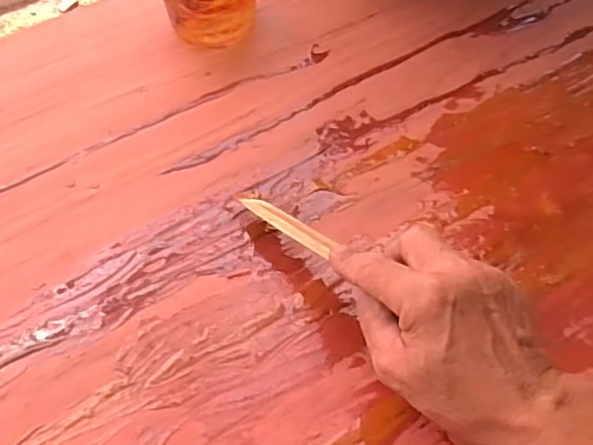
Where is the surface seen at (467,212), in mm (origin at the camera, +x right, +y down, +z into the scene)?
(135, -9, 478)

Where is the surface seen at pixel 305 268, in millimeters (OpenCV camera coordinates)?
(5, 35, 442)

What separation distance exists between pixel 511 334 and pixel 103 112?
394 mm

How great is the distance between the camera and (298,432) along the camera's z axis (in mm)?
373

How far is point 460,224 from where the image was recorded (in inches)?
18.58

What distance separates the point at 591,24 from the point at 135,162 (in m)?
0.49

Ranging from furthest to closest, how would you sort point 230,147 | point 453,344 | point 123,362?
1. point 230,147
2. point 123,362
3. point 453,344

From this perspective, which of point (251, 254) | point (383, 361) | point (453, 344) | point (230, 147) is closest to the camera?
point (453, 344)

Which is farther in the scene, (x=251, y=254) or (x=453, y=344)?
(x=251, y=254)

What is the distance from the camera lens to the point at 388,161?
503 millimetres

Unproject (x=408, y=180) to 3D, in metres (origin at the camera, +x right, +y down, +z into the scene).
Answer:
(0.092, -0.036, 0.493)

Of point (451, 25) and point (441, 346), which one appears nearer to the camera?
point (441, 346)

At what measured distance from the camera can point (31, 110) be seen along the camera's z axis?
1.691 ft

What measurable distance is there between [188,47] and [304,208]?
23.7 cm

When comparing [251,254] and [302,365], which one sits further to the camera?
[251,254]

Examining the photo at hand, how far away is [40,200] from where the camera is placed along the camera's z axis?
460 millimetres

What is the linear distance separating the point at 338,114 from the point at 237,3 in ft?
0.48

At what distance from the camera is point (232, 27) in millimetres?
565

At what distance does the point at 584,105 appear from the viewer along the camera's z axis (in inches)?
21.65

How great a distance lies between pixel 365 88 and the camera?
0.56m

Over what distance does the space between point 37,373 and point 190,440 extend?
0.385 feet

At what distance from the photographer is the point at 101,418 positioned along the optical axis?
367mm

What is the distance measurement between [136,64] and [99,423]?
1.177ft
